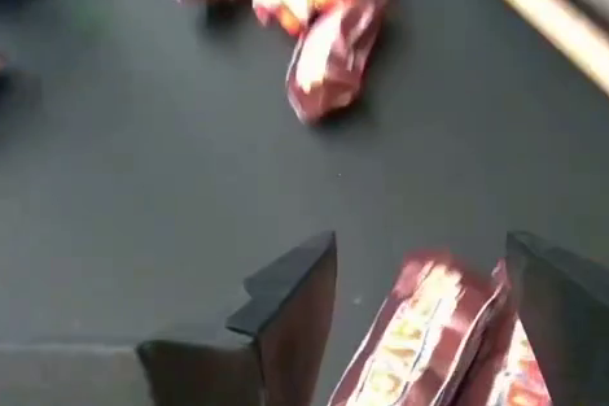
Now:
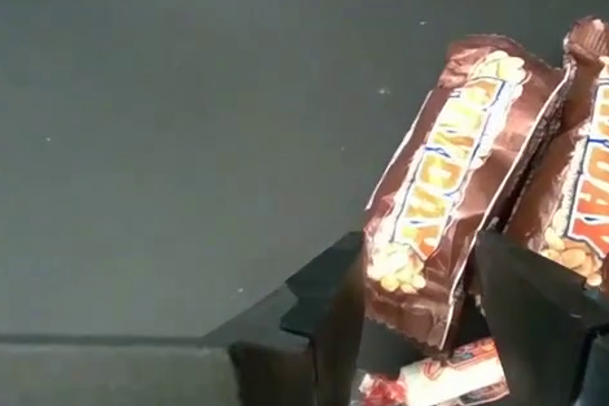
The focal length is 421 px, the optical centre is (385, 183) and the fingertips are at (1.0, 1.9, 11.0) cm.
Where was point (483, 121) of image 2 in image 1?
[423, 334]
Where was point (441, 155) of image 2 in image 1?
[385, 367]
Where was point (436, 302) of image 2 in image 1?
out of view
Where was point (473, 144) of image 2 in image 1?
[413, 357]
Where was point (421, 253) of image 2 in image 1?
out of view
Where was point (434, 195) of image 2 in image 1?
[378, 405]
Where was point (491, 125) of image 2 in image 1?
[430, 338]
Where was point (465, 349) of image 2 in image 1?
out of view
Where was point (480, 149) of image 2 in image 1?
[419, 362]
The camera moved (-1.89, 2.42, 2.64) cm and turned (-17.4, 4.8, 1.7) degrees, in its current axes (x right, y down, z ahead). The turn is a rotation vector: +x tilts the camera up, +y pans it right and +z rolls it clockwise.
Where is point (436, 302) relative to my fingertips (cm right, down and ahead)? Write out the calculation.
Same point in image 1: out of view, so can't triangulate
Estimated depth: about 10.5 cm
Right of the camera = (x - centre x) * depth / focal length = (436 - 385) * 10.5 / 421 = 1.3 cm
Down from the camera = (y - centre y) * depth / focal length = (302 - 183) * 10.5 / 421 = 3.0 cm
From the fingertips = (right, down, depth) - fingertips = (1.3, 3.0, 10.5) - (1.0, 1.9, 11.0) = (0.3, 1.1, -0.5) cm
Between the fingers? yes
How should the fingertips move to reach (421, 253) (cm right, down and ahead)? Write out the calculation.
Same point in image 1: out of view, so can't triangulate
Estimated depth: about 10.7 cm
Right of the camera = (x - centre x) * depth / focal length = (421 - 385) * 10.7 / 421 = 0.9 cm
Down from the camera = (y - centre y) * depth / focal length = (253 - 183) * 10.7 / 421 = 1.8 cm
From the fingertips = (right, down, depth) - fingertips = (0.9, 1.8, 10.7) - (1.0, 1.9, 11.0) = (-0.1, -0.1, -0.3) cm
Between the fingers? yes
